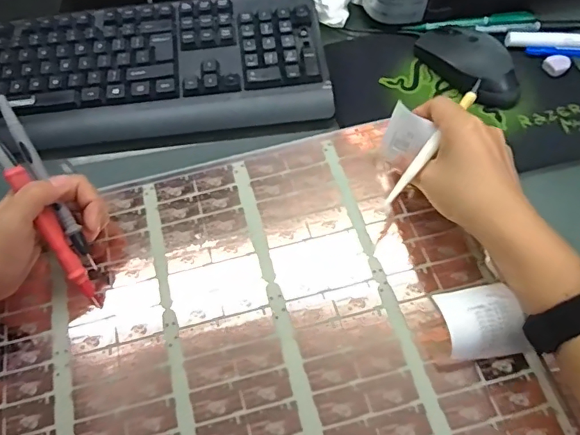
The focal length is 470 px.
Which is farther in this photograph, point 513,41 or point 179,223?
point 513,41

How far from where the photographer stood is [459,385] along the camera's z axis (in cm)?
34.0

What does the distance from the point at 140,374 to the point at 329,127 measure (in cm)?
28.1

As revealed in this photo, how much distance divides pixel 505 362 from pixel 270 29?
0.37 m

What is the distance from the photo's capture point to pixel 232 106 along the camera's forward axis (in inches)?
18.01

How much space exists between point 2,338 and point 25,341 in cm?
1.9

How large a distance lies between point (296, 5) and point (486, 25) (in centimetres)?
20.5

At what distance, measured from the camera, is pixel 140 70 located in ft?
1.50

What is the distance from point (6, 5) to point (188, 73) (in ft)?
0.82

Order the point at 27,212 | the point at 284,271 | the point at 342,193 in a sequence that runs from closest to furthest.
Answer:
the point at 27,212
the point at 284,271
the point at 342,193

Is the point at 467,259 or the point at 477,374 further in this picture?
the point at 467,259

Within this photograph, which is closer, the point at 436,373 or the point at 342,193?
the point at 436,373

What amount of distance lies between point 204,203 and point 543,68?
1.201ft

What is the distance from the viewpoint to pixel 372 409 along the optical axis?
0.33 meters

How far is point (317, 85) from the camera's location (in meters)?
0.46

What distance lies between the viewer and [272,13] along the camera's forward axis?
48.9 cm

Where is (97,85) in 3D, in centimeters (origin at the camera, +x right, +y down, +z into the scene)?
(-18.8, -12.8, 45.3)

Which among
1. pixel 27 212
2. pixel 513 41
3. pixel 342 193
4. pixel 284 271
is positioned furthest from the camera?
pixel 513 41

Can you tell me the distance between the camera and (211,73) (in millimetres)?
461

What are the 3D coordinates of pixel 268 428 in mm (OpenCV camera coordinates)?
(-16, 147, 323)

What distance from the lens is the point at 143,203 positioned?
1.365 feet

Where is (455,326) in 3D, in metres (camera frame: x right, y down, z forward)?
(0.115, 0.077, 0.336)

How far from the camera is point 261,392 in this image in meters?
0.34
